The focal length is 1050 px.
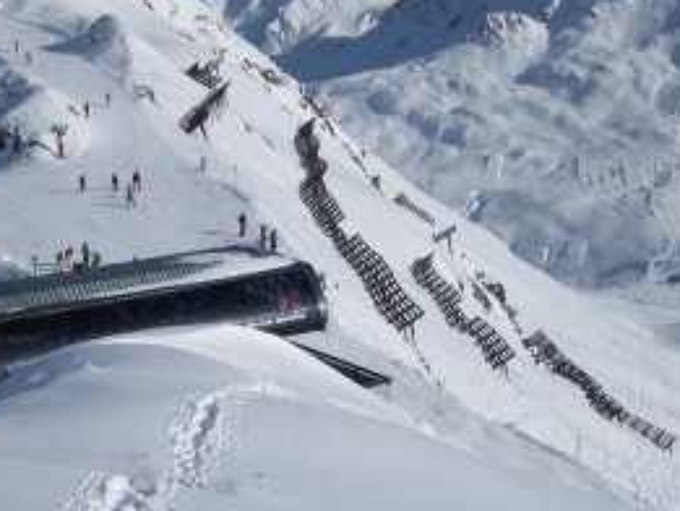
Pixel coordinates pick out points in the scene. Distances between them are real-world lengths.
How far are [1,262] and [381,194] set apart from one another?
94.5ft

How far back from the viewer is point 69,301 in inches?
919

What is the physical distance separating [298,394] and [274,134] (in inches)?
1411

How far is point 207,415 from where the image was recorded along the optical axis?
50.7ft

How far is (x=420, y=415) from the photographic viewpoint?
27.1m

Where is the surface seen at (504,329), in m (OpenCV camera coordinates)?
(6.31, 2.98, 42.95)

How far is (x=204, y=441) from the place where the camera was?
1424 centimetres

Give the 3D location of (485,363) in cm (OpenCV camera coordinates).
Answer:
(482, 370, 3677)

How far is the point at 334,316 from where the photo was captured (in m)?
30.2

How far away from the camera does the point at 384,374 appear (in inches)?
1084

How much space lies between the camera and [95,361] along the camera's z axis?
1817 centimetres

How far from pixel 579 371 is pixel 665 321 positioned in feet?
72.0

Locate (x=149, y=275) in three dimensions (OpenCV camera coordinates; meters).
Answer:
(-4.65, 0.47, 25.44)

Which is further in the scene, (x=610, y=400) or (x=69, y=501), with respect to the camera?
(x=610, y=400)

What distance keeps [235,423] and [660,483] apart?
21.1 m

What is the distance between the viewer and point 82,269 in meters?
25.3

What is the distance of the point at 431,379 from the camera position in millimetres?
31007

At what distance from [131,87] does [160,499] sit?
3693cm

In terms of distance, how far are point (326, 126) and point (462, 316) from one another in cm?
2924
